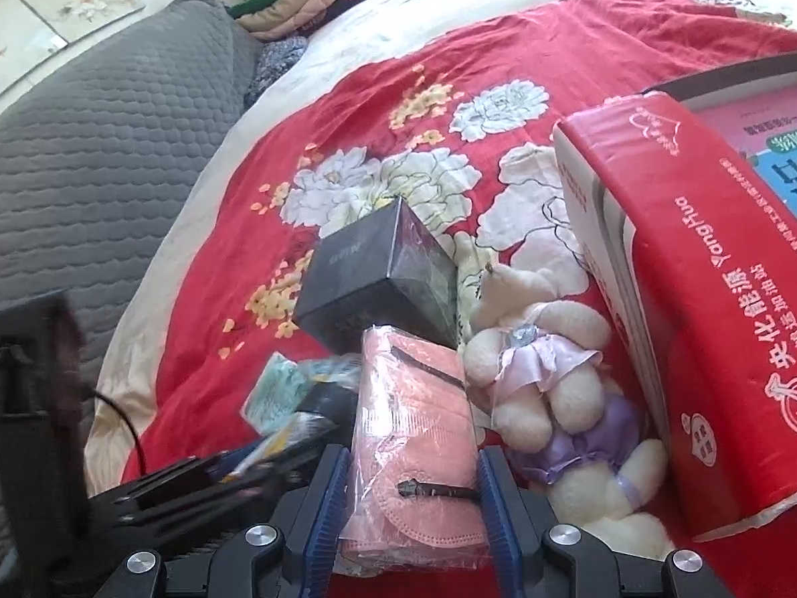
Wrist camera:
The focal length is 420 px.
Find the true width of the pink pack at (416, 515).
Approx. 37 millimeters.
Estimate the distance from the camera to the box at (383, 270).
Approx. 209 millimeters.
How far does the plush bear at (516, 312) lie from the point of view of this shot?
Approx. 196 millimeters.
